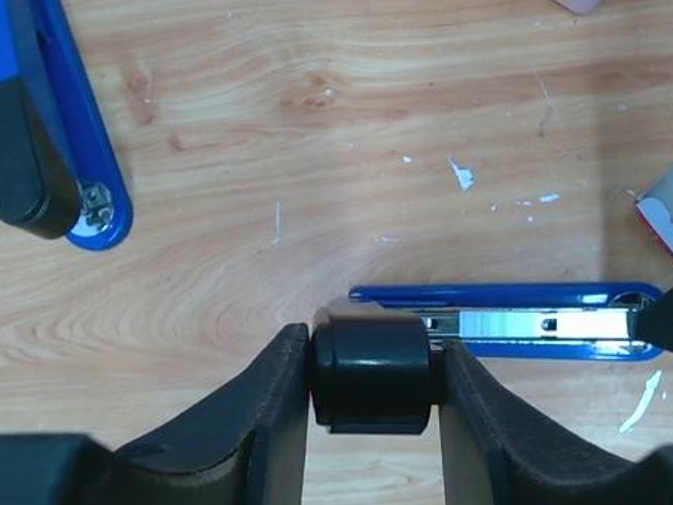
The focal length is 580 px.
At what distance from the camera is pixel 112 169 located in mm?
301

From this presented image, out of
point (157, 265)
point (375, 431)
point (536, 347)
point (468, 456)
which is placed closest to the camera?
point (468, 456)

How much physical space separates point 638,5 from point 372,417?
0.244 metres

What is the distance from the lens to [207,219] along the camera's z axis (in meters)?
0.299

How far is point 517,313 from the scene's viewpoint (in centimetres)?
25.3

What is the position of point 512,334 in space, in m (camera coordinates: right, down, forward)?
(0.078, 0.036, 0.252)

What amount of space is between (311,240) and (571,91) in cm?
14.3

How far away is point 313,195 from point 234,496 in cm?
23.3

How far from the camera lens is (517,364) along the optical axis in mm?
273

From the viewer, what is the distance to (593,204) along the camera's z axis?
0.880 ft

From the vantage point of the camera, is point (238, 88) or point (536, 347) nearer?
point (536, 347)

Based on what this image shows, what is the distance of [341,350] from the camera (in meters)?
0.132

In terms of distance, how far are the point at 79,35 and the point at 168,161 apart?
0.081 m

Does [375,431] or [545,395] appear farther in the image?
[545,395]

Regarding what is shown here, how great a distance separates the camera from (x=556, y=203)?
0.271m

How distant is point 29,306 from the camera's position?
31.3 centimetres

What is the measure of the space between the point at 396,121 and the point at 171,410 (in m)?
0.184

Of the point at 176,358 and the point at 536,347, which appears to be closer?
the point at 536,347

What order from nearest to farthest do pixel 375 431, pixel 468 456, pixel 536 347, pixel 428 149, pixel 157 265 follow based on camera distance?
pixel 468 456 < pixel 375 431 < pixel 536 347 < pixel 428 149 < pixel 157 265

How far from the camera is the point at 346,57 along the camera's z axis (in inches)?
11.37

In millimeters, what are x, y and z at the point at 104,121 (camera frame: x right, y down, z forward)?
(-118, -67, 308)

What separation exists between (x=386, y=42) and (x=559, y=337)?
0.162m

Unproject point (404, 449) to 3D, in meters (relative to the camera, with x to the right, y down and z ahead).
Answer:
(0.033, 0.097, 0.280)
